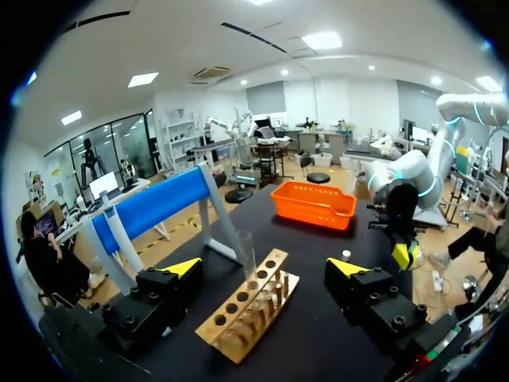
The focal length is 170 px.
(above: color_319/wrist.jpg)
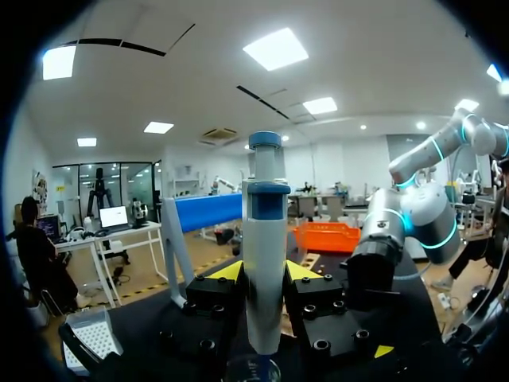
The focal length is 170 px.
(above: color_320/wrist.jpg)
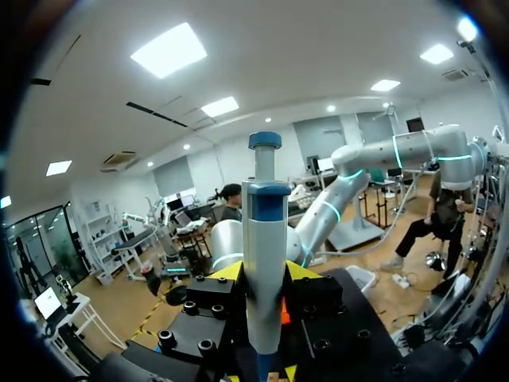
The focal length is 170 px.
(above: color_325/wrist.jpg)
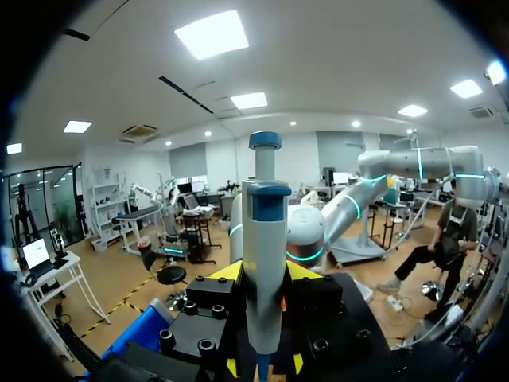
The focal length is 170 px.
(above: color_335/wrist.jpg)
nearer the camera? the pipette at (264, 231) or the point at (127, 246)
The pipette at (264, 231).
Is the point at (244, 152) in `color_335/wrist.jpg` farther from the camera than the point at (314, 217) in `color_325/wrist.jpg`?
Yes.
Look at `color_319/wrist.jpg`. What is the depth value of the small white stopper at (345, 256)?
0.38 m.
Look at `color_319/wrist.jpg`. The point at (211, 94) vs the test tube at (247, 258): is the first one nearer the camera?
No.
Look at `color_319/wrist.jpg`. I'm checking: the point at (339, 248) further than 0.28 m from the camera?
Yes.
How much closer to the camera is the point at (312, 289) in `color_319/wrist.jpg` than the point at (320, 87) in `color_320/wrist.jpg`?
1.87 m.
